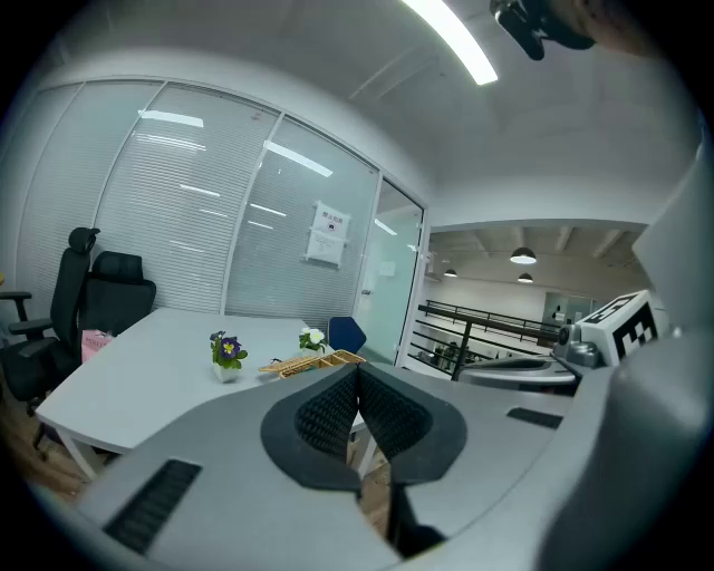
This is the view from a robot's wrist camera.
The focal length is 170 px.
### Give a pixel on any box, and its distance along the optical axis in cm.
<312, 363>, 52 centimeters

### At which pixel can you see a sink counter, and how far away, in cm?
I can't spot any sink counter.

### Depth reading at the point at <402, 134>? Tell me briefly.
The estimated depth of the point at <402, 134> from the camera is 183 centimeters.

